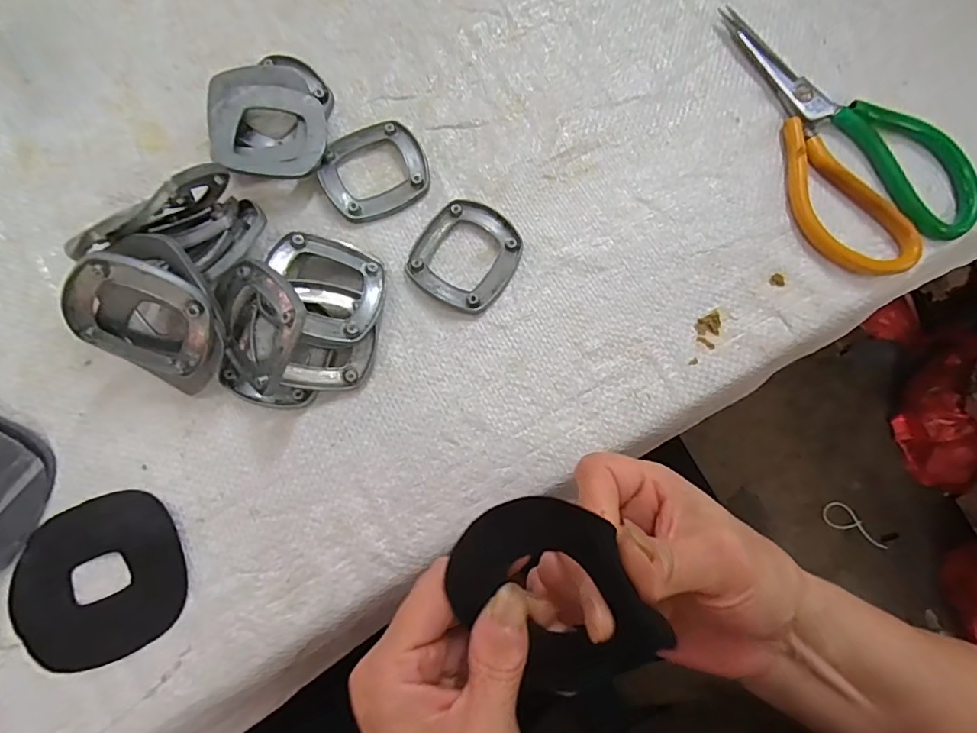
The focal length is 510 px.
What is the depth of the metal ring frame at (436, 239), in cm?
29.1
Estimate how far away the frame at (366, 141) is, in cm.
30.2
